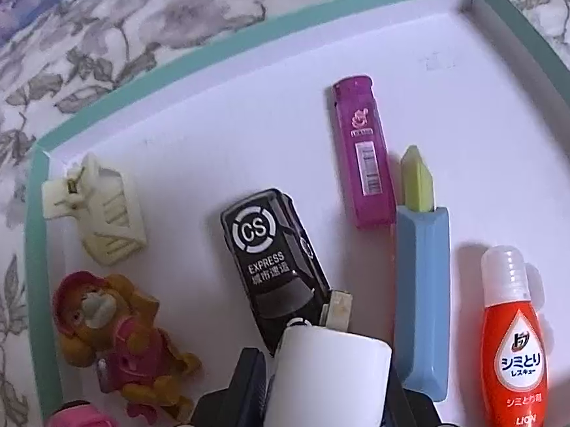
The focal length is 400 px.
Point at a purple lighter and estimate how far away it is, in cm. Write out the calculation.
Location: (362, 145)
Edge pixels: (339, 156), (385, 148)
Span in pixels = √((385 - 339)² + (156 - 148)²) = 47 px
True span ≈ 2.1 cm
Distance = focal length × true span / span in pixels = 400 × 2.1 / 47 = 17.9 cm
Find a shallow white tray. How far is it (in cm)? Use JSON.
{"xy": [525, 163], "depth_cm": 16.5}
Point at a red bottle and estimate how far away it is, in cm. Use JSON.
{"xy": [514, 379], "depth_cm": 12.6}
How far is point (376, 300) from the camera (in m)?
0.16
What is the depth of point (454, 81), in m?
0.18
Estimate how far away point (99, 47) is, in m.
0.25
